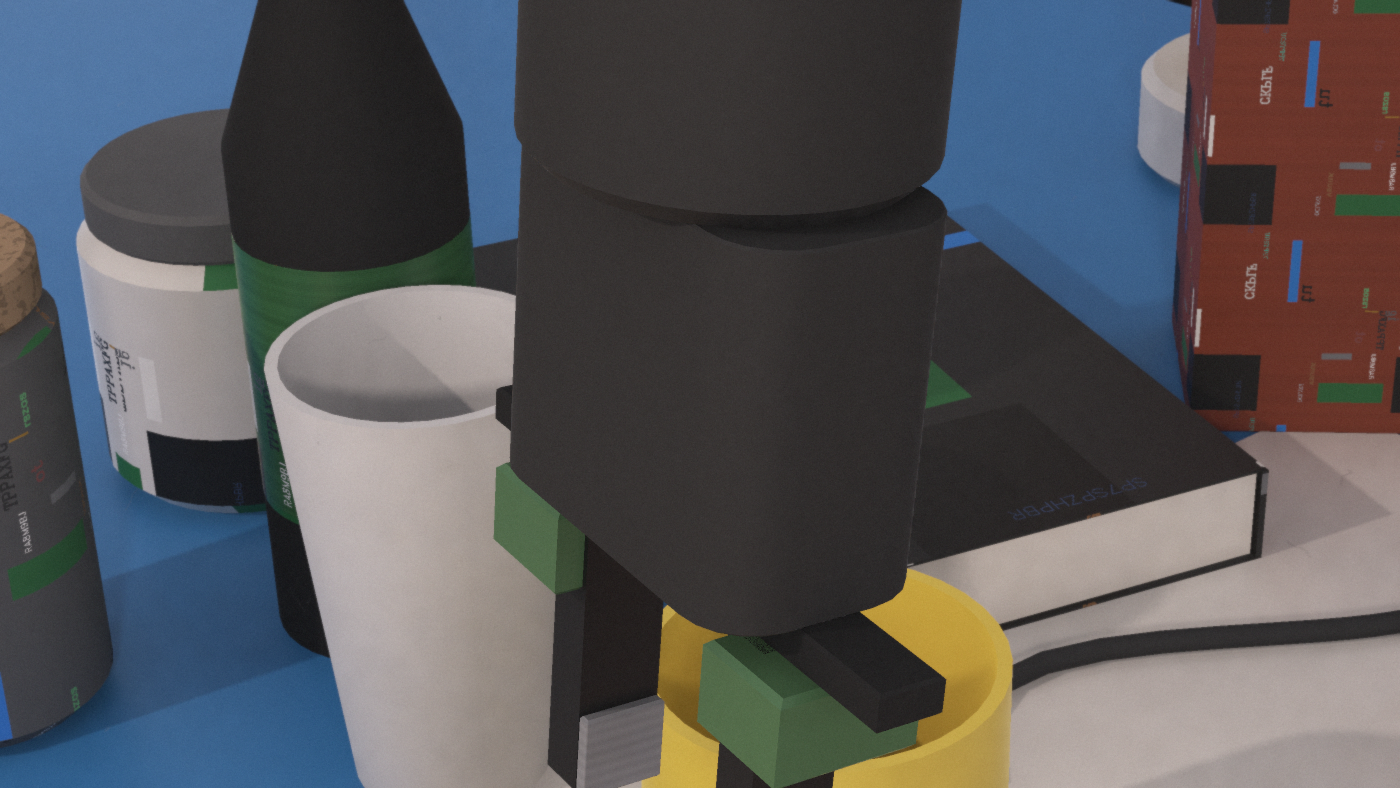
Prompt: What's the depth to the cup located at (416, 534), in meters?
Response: Approx. 0.598 metres

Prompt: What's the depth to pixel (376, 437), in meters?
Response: Approx. 0.583 metres

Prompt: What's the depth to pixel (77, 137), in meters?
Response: Approx. 1.018 metres

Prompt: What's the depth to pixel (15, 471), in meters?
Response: Approx. 0.640 metres

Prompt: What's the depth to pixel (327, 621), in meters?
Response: Approx. 0.630 metres

